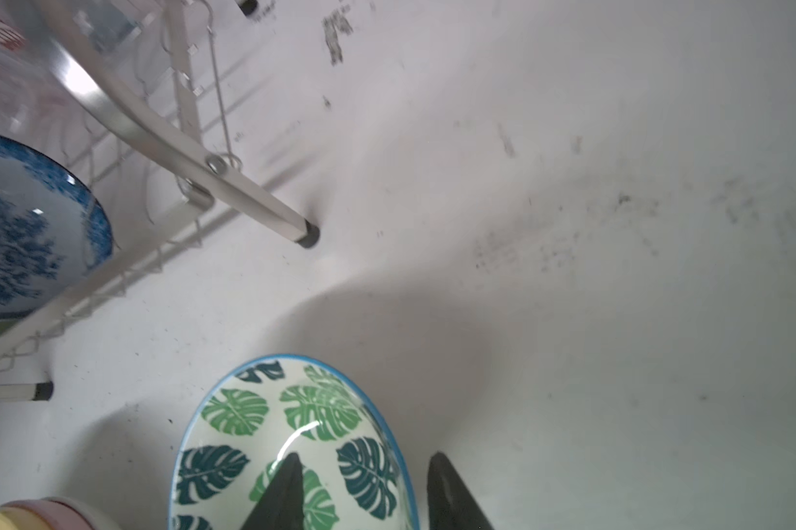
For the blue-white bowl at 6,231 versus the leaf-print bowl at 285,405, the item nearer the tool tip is the leaf-print bowl.
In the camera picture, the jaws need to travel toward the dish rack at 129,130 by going up.
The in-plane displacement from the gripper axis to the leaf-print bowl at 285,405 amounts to 4.2 cm to the left and 4.7 cm down.
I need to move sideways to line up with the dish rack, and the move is 8.4 cm to the left.
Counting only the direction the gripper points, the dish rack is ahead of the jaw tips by 6.9 cm.
